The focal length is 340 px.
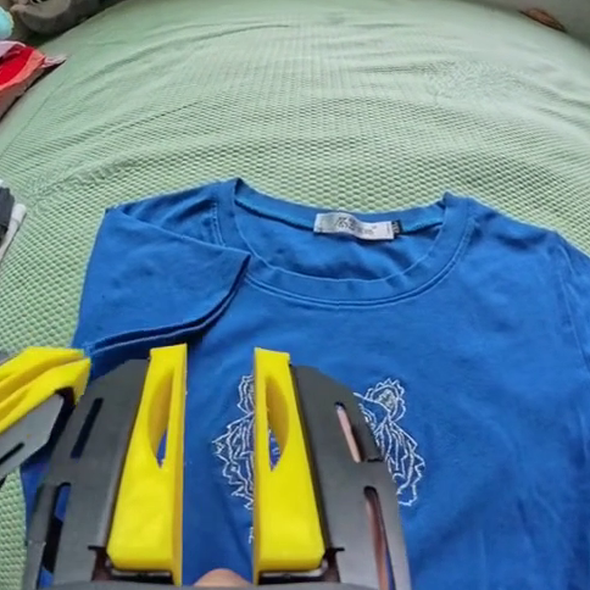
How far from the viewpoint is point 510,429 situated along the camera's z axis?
19.7 centimetres

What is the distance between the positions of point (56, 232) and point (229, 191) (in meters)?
0.189

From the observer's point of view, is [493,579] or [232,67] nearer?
[493,579]

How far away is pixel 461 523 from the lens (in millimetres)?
173

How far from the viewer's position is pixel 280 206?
0.295 m

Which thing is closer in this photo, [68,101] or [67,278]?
[67,278]

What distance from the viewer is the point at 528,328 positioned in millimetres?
233

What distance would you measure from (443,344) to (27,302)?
357 mm

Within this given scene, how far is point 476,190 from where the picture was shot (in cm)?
31.6

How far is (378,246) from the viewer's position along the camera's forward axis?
10.73 inches

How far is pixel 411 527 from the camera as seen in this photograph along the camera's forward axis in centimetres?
17.4

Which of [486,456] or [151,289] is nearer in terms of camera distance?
[486,456]

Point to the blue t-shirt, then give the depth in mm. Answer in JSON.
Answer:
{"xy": [490, 405], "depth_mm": 207}

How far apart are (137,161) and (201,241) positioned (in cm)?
15.9

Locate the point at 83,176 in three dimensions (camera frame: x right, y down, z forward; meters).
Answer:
(-0.237, -0.151, 0.341)

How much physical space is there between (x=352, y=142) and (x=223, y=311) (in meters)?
0.229

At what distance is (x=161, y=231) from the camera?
0.917 feet

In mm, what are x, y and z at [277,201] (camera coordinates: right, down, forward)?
(-14, -82, 298)
